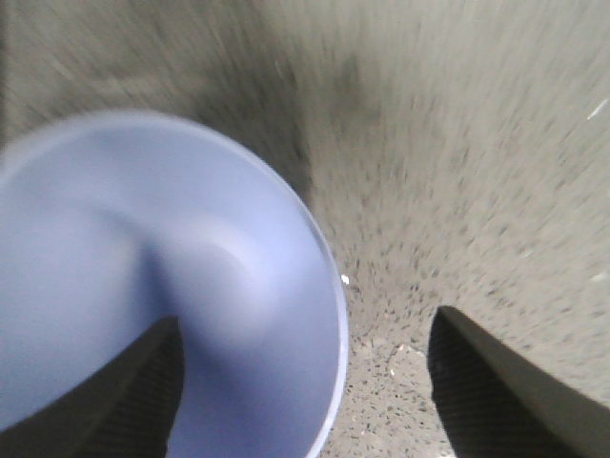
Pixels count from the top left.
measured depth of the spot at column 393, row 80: 0.230 meters.
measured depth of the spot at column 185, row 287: 0.224 meters.
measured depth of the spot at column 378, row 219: 0.228 meters.
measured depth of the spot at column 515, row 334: 0.220 meters.
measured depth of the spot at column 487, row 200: 0.224 meters.
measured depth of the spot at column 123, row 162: 0.184 meters.
